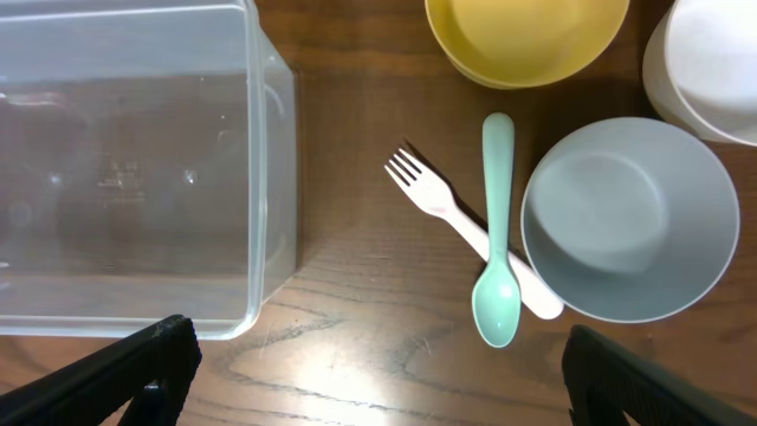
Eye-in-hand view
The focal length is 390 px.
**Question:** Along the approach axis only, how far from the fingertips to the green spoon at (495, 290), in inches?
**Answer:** I'd say 5.9 in.

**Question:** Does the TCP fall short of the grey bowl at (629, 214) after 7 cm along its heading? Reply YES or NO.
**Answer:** YES

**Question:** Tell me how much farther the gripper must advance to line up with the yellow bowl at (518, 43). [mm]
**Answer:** 225 mm in the pointing direction.

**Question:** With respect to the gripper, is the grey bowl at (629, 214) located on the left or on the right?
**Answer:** Right, judging by the image.

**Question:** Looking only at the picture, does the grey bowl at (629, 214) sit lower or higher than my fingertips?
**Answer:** The grey bowl at (629, 214) is higher in the picture.

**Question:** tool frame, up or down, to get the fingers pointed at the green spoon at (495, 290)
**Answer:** It's down.

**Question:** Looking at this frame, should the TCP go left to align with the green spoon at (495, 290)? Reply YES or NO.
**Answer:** NO

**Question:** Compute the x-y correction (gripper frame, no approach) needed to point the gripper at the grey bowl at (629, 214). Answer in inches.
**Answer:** Move the gripper 6.9 in right and 1.6 in down.

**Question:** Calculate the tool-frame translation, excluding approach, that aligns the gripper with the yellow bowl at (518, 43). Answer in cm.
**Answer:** Move 10.0 cm right and 6.7 cm up.

